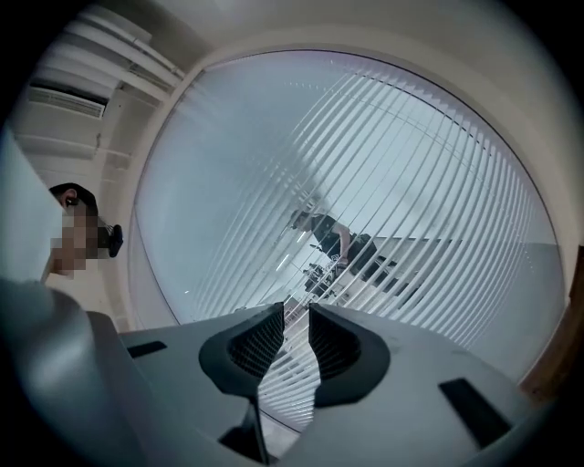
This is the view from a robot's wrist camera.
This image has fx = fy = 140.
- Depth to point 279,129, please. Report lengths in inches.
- 10.3 in
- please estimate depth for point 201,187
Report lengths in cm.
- 34.7 cm
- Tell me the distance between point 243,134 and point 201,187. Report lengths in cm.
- 19.1 cm
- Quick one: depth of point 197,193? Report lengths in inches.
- 13.9 in
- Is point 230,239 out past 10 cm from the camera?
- yes
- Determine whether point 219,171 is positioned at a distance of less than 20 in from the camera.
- yes
